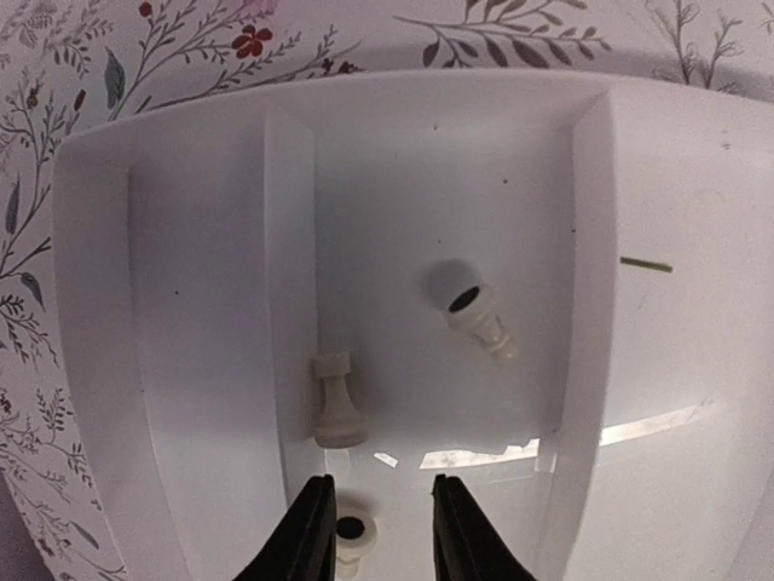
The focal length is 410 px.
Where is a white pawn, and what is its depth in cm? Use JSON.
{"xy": [342, 429], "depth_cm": 11.6}
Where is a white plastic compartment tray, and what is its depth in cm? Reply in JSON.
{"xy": [246, 233], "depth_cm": 12.8}
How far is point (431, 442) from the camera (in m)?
0.125
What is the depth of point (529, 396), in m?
0.118
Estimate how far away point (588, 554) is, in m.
0.120
